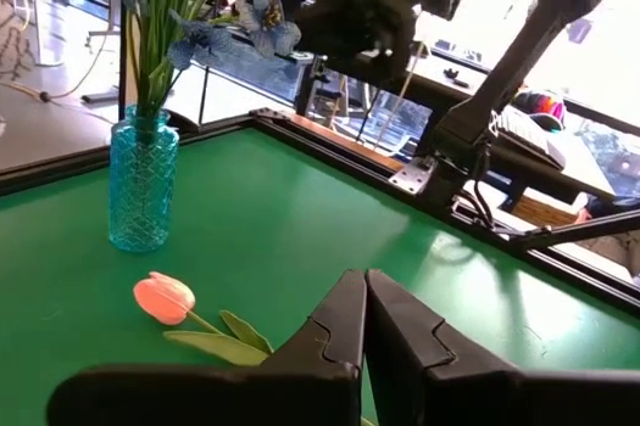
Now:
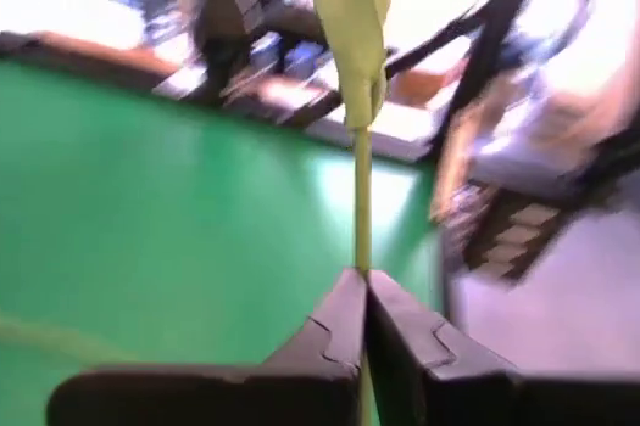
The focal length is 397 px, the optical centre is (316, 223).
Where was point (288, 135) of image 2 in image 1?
[506, 252]
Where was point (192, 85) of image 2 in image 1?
[416, 184]
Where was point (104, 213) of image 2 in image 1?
hidden
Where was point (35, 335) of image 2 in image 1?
hidden
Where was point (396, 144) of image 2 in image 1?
[621, 288]
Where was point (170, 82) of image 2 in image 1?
[395, 176]
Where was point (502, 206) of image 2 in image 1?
out of view
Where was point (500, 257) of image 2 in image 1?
out of view
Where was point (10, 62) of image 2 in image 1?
[263, 132]
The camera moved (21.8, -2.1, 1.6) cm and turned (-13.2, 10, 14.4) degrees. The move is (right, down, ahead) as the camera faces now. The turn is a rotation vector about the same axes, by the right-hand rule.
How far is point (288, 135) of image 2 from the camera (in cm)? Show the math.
Same point in image 1: (506, 252)
Lens distortion: small
Without the rotation = (506, 252) rotated by (13.2, -10, -14.4) degrees = (420, 124)
Shift in x = 420 − 288 = 132 px
Pixels from centre = 420 − 316 = 104 px
Depth = (focal length × move right − pixels from centre × move ahead) / shift = (397 × 21.8 − 104 × 1.6) / 132 = (8654.6 − 166.4) / 132 = 8488.2 / 132 = 64.3 cm
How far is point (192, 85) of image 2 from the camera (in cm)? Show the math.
Same point in image 1: (416, 184)
Lens distortion: small
Without the rotation = (416, 184) rotated by (13.2, -10, -14.4) degrees = (324, 75)
Shift in x = 324 − 192 = 132 px
Pixels from centre = 324 − 316 = 8 px
Depth = (focal length × move right − pixels from centre × move ahead) / shift = (397 × 21.8 − 8 × 1.6) / 132 = (8654.6 − 12.8) / 132 = 8641.8 / 132 = 65.5 cm
